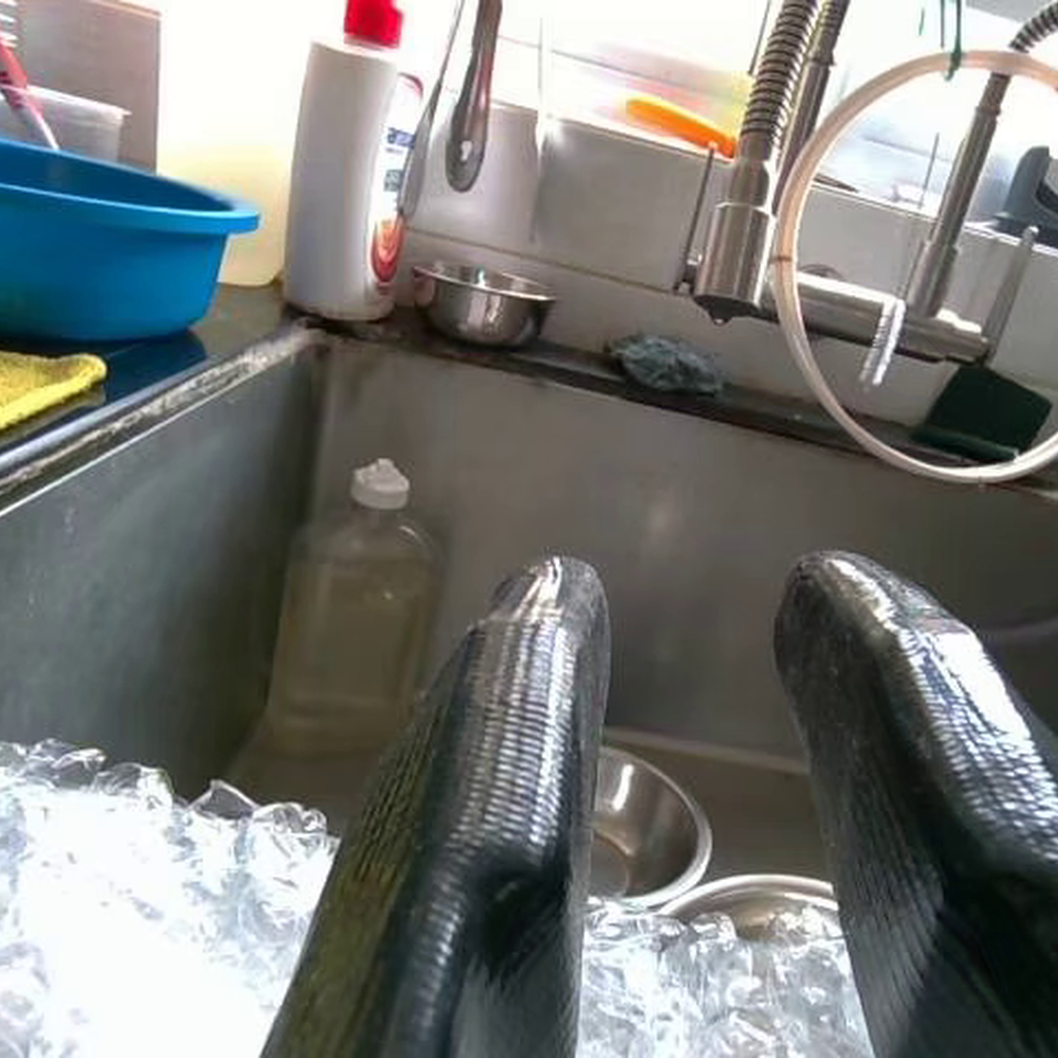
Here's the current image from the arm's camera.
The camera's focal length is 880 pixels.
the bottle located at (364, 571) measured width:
7.9cm.
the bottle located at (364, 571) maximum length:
17.0cm.
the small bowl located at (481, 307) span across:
7.4cm.
